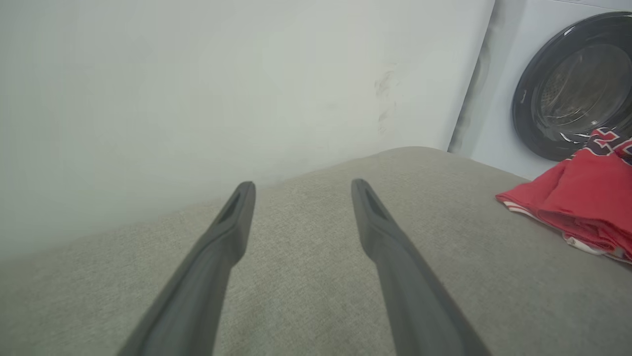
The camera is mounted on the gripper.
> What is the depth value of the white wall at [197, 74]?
About 15.3 inches.
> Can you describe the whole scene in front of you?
My two gripper fingers point out over a plain grey floor, with a white wall behind it. On the right, a red garment with white and black markings lies in front of a white machine with a round, dark-rimmed door, which looks like a front-loading washer.
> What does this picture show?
It shows a grey floor beside a white wall, with a red piece of clothing lying near a white washing machine on the right and my gripper fingers in front.
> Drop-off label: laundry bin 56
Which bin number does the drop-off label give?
The label gives bin number 56.
